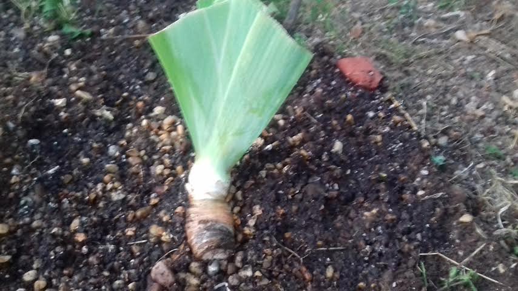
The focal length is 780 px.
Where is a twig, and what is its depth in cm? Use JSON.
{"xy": [463, 266], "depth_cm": 63.9}
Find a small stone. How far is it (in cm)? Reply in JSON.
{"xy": [360, 72], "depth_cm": 73.5}
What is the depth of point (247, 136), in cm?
59.8
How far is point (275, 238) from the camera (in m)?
0.629
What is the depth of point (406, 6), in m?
0.813
